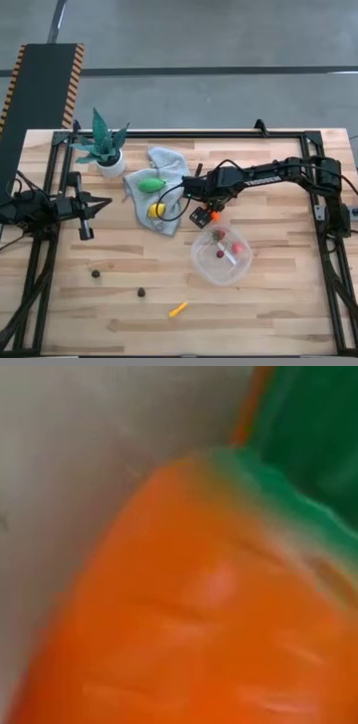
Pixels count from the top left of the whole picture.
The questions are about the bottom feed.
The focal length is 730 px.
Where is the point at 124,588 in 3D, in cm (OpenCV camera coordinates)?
(-0.6, 0.4, 7.5)

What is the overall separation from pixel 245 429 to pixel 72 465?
3.4cm

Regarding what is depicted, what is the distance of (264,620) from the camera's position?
0.073 metres

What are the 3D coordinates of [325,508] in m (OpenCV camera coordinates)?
(0.015, -0.004, 0.075)

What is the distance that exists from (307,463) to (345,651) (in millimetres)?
19

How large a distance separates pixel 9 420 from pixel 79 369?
0.040 feet

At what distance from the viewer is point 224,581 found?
72 mm

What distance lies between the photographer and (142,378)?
101 millimetres

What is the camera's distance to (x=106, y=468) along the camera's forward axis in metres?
0.105

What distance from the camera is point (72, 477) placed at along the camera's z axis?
10.5 cm

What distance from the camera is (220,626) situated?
0.239 ft

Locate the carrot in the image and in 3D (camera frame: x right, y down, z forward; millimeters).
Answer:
(220, 635), at (4, 9, 73)

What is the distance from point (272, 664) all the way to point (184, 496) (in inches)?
0.73

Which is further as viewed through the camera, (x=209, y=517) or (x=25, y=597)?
(x=25, y=597)

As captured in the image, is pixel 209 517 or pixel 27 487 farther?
pixel 27 487

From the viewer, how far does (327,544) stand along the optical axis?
7.4cm

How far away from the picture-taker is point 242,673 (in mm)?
74
